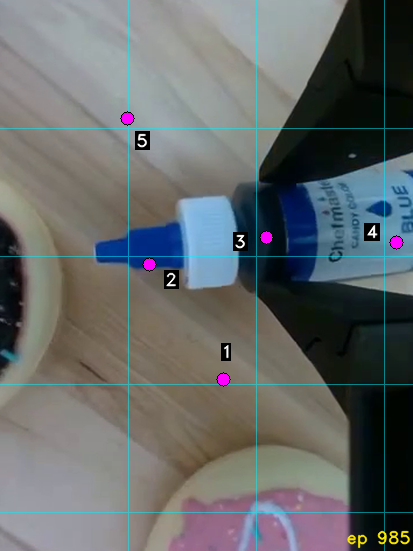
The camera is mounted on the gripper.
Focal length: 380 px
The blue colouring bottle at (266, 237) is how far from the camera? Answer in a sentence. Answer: The range from the camera to the blue colouring bottle at (266, 237) is 9.8 cm.
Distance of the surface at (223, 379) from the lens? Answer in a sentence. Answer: The distance between the camera and the surface at (223, 379) comes out to 13.3 cm.
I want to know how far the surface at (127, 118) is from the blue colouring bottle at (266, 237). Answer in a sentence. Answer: The vector from the surface at (127, 118) to the blue colouring bottle at (266, 237) has a length of 6.8 cm.
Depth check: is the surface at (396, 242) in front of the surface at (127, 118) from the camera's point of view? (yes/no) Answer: Yes.
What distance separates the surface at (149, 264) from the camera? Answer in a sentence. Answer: The range from the camera to the surface at (149, 264) is 10.8 cm.
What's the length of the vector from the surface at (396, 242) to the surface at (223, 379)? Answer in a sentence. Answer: The direct distance between the surface at (396, 242) and the surface at (223, 379) works out to 7.2 cm.
